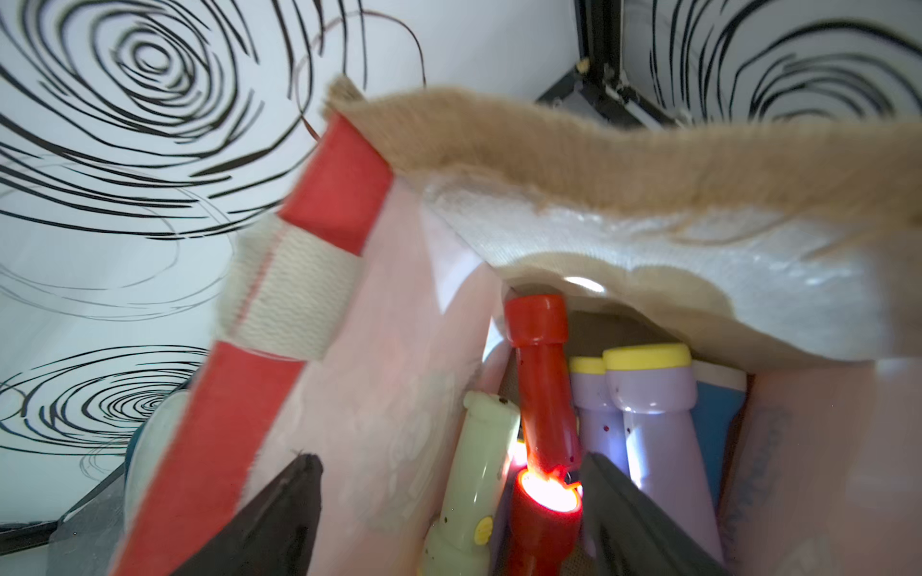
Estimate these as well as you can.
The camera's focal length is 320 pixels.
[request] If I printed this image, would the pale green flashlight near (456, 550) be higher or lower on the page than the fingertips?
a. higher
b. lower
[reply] b
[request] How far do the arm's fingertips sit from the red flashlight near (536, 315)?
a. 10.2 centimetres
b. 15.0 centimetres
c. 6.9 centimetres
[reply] b
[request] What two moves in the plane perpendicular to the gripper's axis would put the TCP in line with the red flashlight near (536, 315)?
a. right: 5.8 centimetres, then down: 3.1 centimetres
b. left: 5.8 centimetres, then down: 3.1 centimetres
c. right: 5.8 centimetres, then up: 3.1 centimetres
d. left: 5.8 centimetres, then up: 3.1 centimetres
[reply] a
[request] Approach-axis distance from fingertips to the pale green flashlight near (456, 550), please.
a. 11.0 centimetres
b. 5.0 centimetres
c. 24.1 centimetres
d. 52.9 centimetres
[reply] b
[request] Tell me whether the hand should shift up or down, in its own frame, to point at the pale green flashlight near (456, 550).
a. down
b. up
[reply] a
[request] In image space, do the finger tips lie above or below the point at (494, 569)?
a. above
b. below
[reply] a
